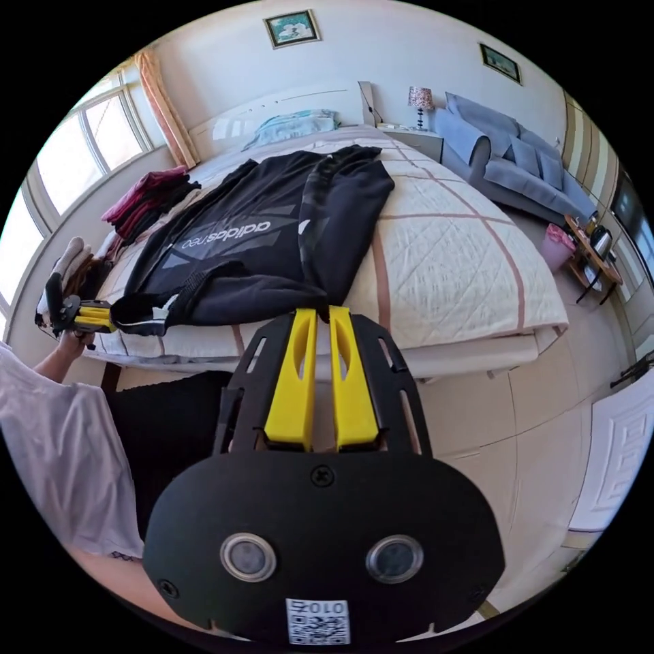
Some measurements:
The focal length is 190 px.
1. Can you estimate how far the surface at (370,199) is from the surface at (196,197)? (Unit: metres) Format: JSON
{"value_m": 0.741}
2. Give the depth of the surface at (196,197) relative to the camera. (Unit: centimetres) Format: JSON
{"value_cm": 53.5}
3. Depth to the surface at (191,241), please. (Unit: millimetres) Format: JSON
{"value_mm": 316}
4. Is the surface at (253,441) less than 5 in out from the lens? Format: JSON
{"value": true}
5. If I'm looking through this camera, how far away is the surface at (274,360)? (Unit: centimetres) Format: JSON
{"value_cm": 8.4}
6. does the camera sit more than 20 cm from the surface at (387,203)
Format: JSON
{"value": true}
